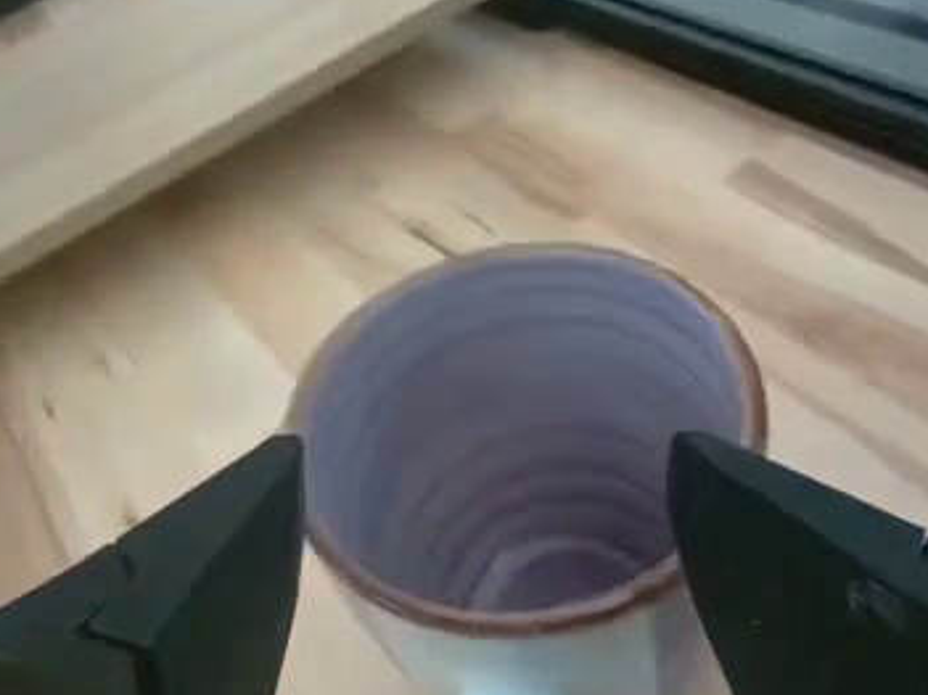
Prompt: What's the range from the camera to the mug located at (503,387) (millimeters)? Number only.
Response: 199

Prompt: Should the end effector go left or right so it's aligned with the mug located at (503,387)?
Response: right

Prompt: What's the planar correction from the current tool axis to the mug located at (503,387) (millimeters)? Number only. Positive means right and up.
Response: 12, -30

